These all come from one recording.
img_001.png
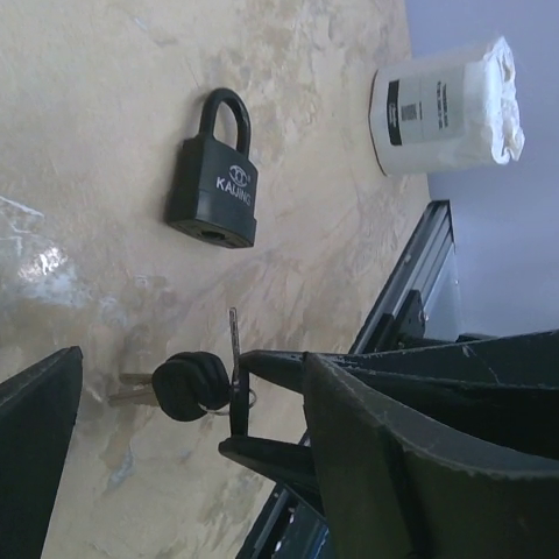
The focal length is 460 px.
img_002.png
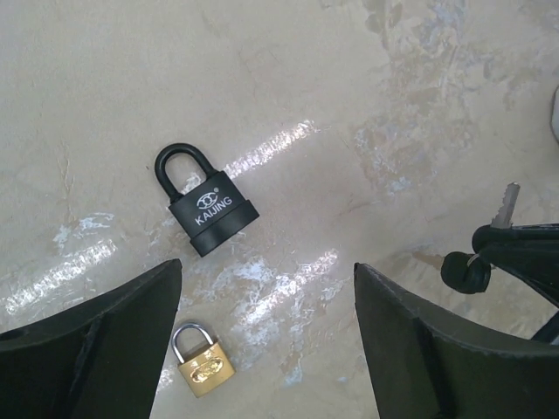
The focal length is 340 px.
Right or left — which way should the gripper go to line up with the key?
Right
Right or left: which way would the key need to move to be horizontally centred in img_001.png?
Right
